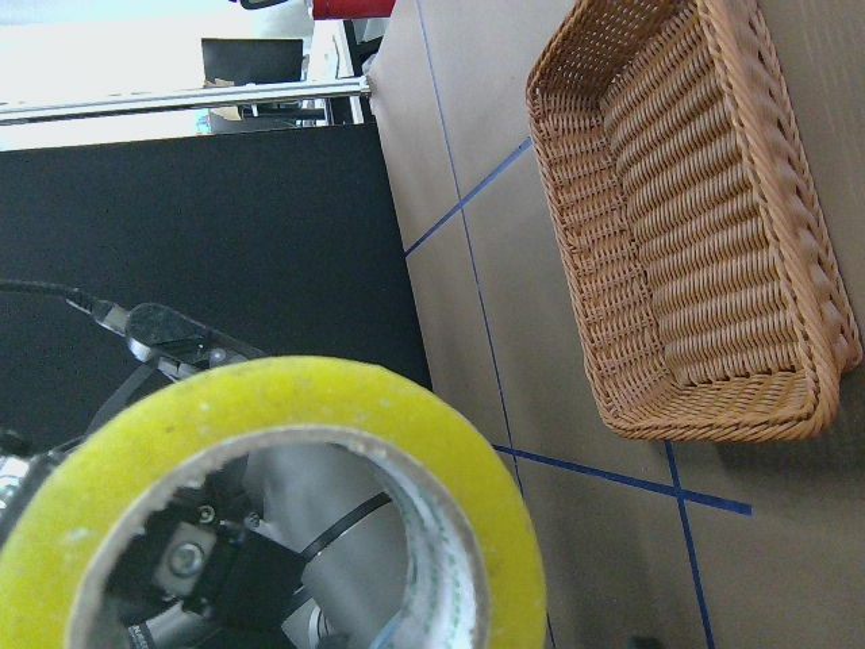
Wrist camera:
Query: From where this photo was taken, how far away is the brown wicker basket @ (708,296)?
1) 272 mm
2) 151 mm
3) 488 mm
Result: 3
